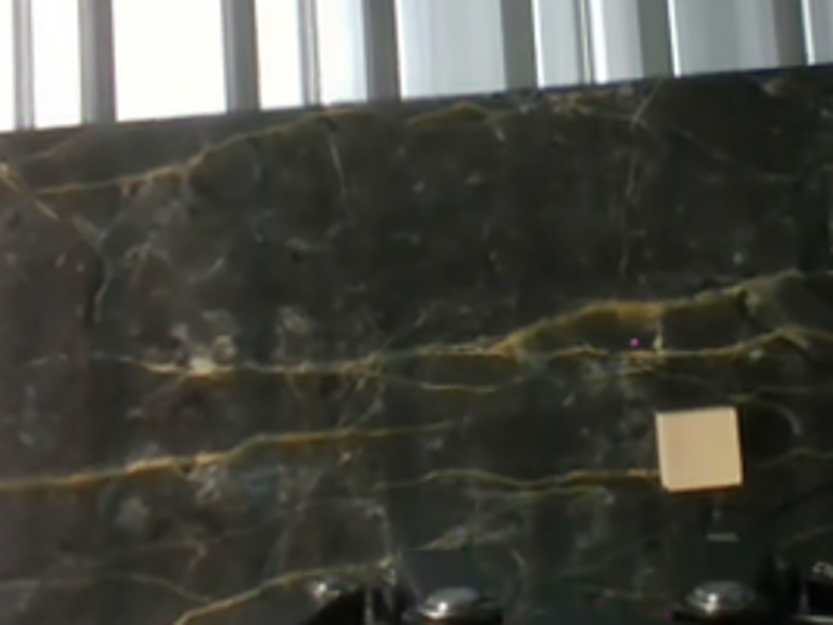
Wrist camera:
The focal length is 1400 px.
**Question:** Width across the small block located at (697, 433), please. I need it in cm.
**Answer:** Around 2.2 cm

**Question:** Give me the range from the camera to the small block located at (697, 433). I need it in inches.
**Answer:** Around 14.9 in

